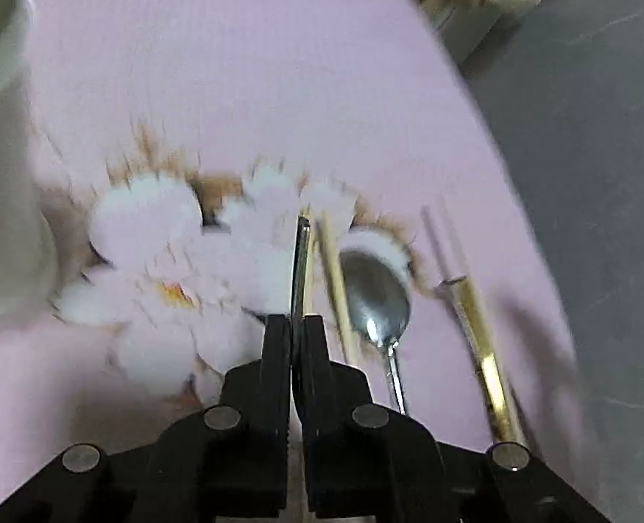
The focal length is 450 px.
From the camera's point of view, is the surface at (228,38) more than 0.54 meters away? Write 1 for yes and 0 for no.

0

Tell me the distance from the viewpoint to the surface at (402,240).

I'd estimate 0.255 meters.

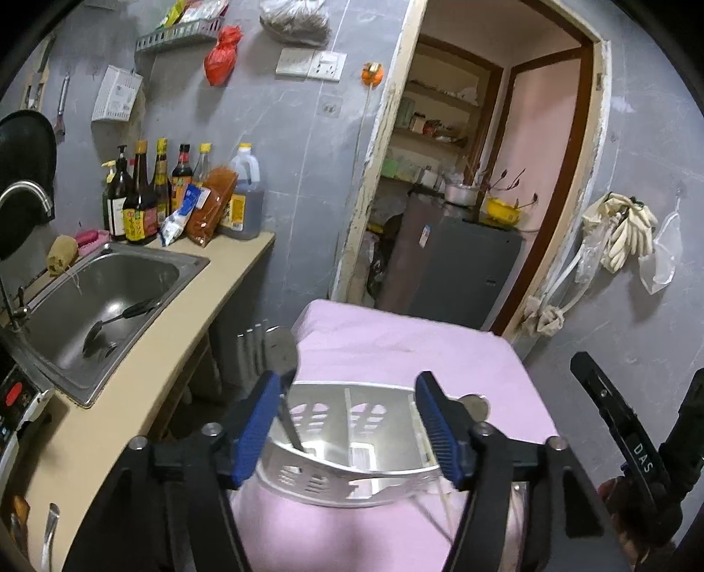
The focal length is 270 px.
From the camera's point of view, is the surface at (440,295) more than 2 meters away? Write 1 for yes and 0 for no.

0

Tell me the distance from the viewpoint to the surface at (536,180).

I'd estimate 1.049 meters.

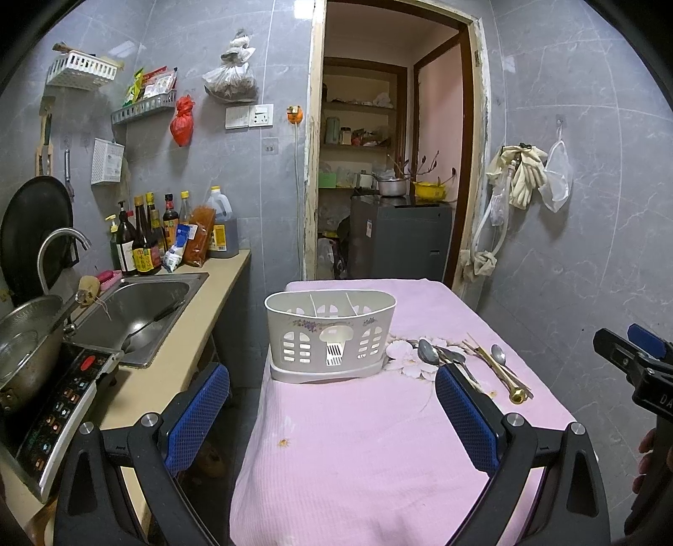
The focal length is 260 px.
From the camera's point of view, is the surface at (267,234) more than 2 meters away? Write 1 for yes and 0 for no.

0

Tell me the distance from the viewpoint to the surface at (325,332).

I'd estimate 0.342 meters.

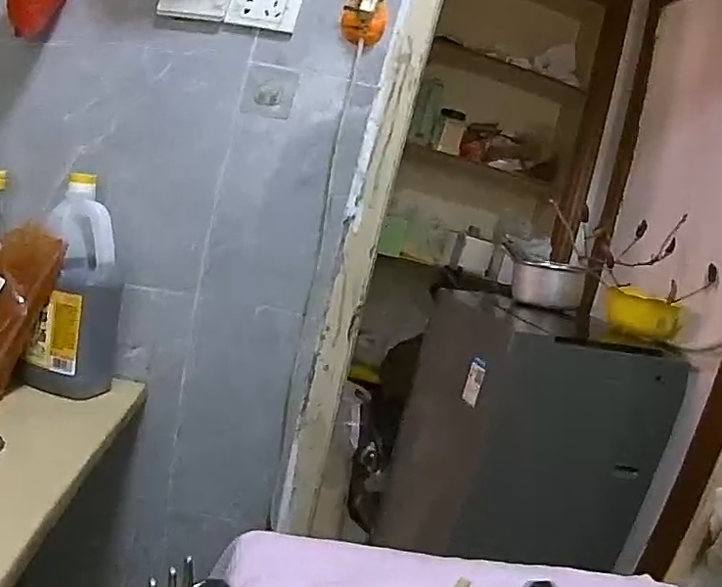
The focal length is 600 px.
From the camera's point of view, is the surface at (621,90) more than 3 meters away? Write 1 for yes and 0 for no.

0

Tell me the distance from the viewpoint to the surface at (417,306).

I'd estimate 2.071 meters.

